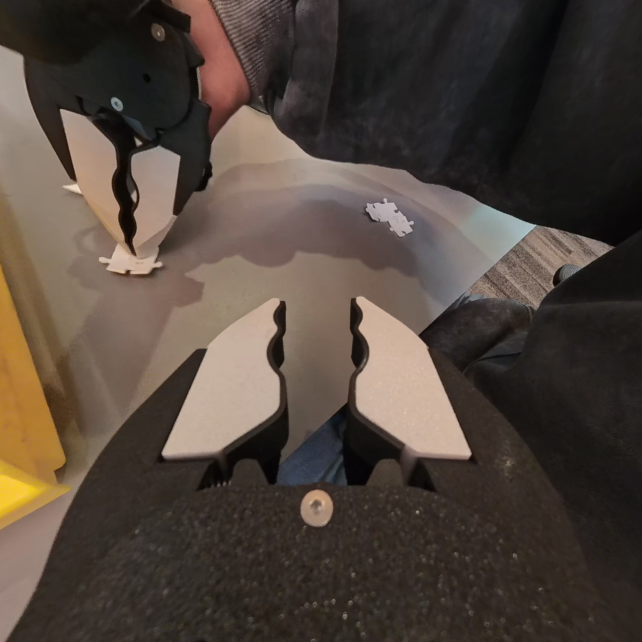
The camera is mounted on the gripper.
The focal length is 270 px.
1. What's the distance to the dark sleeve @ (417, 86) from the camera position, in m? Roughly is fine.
About 0.19 m from the camera.
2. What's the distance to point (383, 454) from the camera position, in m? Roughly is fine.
About 0.07 m from the camera.
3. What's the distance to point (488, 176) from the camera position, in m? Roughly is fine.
About 0.23 m from the camera.
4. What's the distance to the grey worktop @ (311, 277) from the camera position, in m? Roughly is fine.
About 0.27 m from the camera.
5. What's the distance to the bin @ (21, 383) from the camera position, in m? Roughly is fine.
About 0.13 m from the camera.
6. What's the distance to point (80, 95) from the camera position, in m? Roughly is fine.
About 0.14 m from the camera.
